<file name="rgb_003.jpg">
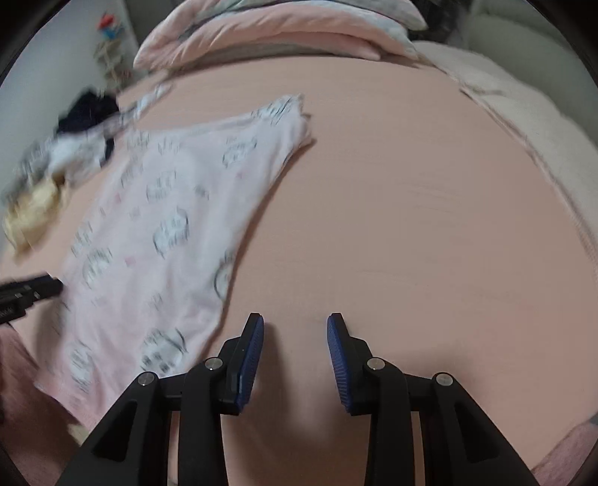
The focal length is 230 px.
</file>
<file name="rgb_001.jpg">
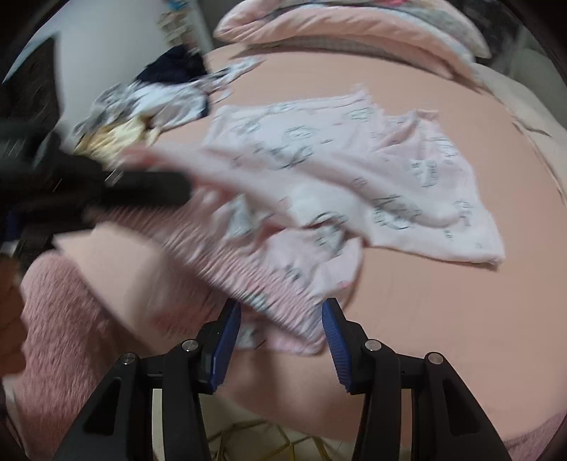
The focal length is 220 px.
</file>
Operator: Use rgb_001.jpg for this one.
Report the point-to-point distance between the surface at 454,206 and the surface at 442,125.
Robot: Approximately 7.8 in.
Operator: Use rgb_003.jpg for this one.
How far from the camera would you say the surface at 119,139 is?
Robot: 12.8 in, roughly.
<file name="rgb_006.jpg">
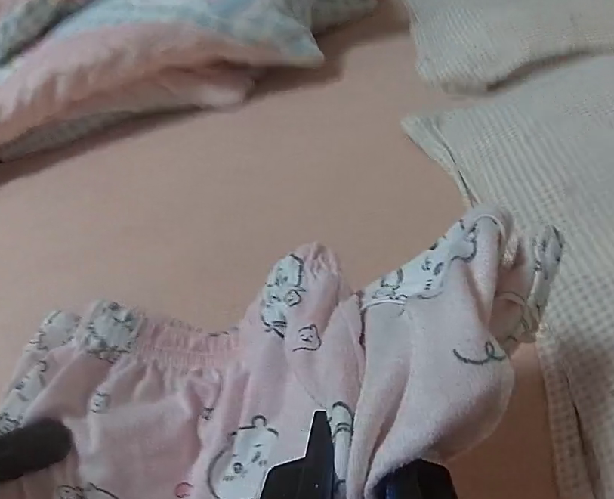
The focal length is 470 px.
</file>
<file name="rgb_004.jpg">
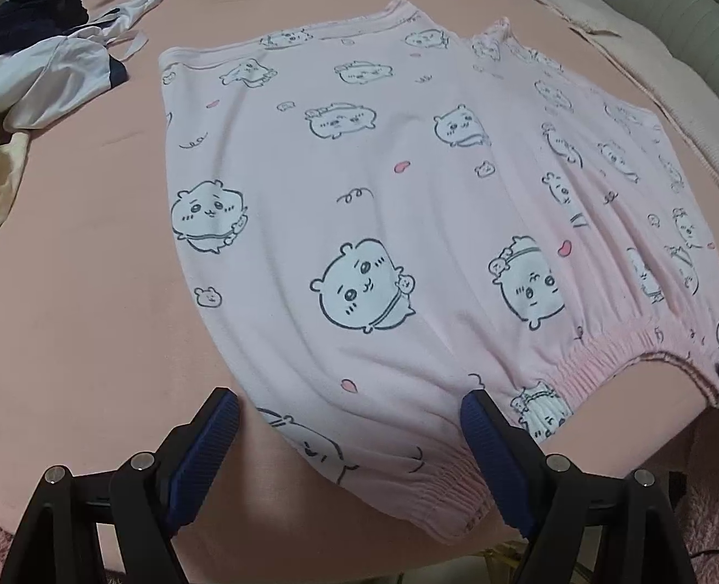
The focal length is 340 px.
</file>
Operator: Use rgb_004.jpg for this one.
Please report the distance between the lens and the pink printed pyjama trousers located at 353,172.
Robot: It's 6.7 in away.
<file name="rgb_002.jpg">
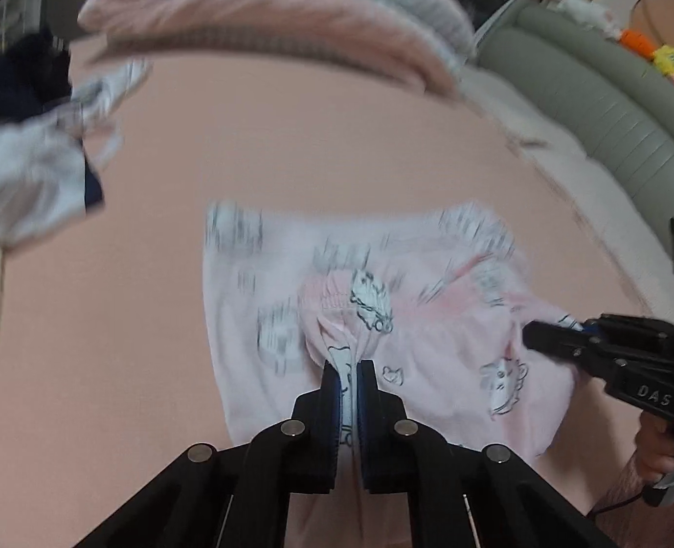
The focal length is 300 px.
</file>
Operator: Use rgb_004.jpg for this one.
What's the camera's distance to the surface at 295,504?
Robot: It's about 4.6 in away.
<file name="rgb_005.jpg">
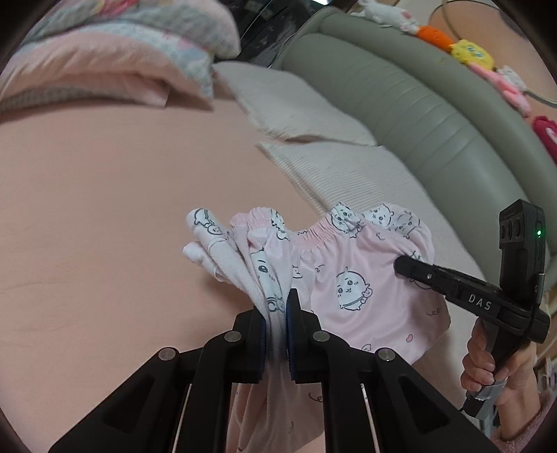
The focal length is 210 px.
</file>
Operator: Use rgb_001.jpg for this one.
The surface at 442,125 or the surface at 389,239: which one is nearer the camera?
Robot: It's the surface at 389,239.
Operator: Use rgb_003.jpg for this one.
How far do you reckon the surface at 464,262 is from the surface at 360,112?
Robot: Around 8.4 in.
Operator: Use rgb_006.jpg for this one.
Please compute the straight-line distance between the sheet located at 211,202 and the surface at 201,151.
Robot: Straight line: 4.1 in.
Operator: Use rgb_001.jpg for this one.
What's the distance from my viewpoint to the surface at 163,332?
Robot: Roughly 7.1 in from the viewpoint.
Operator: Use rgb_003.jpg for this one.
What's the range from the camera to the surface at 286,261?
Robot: The depth is 5.9 in.
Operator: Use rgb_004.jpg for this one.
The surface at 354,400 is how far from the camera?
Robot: I'd say 5.0 in.
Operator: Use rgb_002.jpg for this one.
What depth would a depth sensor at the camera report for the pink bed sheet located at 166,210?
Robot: Looks like 8.7 in.
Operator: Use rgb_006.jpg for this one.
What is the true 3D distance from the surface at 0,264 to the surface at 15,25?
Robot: My estimate is 12.5 in.
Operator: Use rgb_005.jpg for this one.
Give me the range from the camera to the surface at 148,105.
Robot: Looks like 13.5 in.
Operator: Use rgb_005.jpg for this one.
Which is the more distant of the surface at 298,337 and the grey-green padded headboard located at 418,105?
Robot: The more distant is the grey-green padded headboard located at 418,105.
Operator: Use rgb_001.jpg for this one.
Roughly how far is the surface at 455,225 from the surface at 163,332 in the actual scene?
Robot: Roughly 12.1 in in a straight line.
